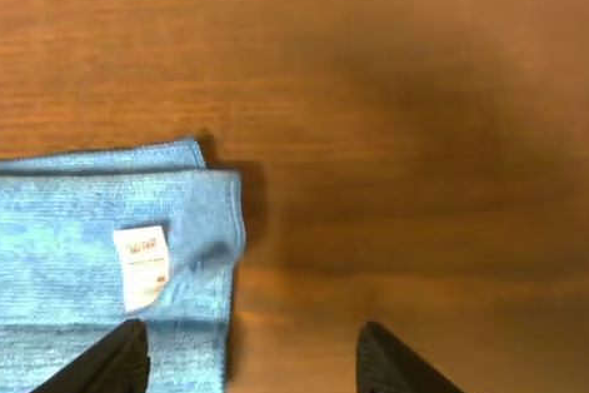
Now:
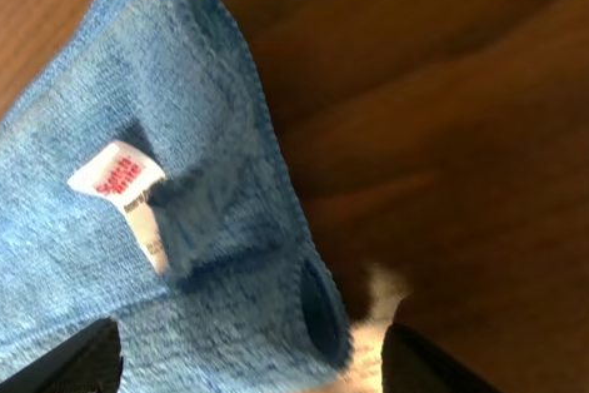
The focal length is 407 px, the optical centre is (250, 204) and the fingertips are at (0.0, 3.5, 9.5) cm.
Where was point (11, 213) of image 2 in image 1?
[33, 227]
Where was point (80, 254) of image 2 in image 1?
[67, 275]
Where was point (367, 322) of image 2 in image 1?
[233, 385]
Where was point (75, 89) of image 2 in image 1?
[143, 186]
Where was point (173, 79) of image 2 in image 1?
[210, 215]
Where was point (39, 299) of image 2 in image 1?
out of view
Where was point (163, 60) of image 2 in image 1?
[210, 204]
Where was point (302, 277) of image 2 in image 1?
[224, 345]
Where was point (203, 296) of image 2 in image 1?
[156, 334]
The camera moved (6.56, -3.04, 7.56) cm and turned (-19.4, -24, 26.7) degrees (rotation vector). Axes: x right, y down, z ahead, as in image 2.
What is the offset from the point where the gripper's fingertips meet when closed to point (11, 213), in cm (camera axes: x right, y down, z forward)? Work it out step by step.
Match in image 1: (33, 227)
Lens distortion: small
With the camera's turn undone = (33, 227) rotated by (19.4, 24, -26.7) degrees = (215, 144)
Disparity in x = 215 − 11 = 204 px
Pixels from centre = 215 − 250 = -35 px
Depth = (focal length × move right − pixels from centre × move ahead) / disparity = (407 × 6.56 − (-35) × 7.56) / 204 = (2669.92 − (-264.6)) / 204 = 2934.52 / 204 = 14.4 cm
Right of the camera = (x − centre x) × depth / focal length = (11 − 250) × 14.4 / 407 = -8.5 cm
Down from the camera = (y − centre y) × depth / focal length = (213 − 204) × 14.4 / 407 = 0.3 cm
Offset = (right, down, depth) − fingertips = (-8.5, 0.3, 14.4) − (0.0, 3.5, 9.5) = (-8.5, -3.2, 4.9) cm
Would closing now pinch that exact spot? no
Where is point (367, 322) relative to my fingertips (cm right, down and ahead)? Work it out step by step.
Match in image 1: (233, 385)
Lens distortion: small
With the camera's turn undone = (233, 385) rotated by (19.4, 24, -26.7) degrees = (456, 198)
Disparity in y = 198 − 322 = -124 px
Pixels from centre = 198 − 204 = -6 px
Depth = (focal length × move down − pixels from centre × move ahead) / disparity = (407 × (-3.04) − (-6) × 7.56) / (-124) = (-1237.28 − (-45.36)) / (-124) = -1191.92 / (-124) = 9.6 cm
Right of the camera = (x − centre x) × depth / focal length = (367 − 250) × 9.6 / 407 = 2.8 cm
Down from the camera = (y − centre y) × depth / focal length = (322 − 204) × 9.6 / 407 = 2.8 cm
Offset = (right, down, depth) − fingertips = (2.8, 2.8, 9.6) − (0.0, 3.5, 9.5) = (2.8, -0.7, 0.1) cm
Would closing now pinch that exact spot? maybe
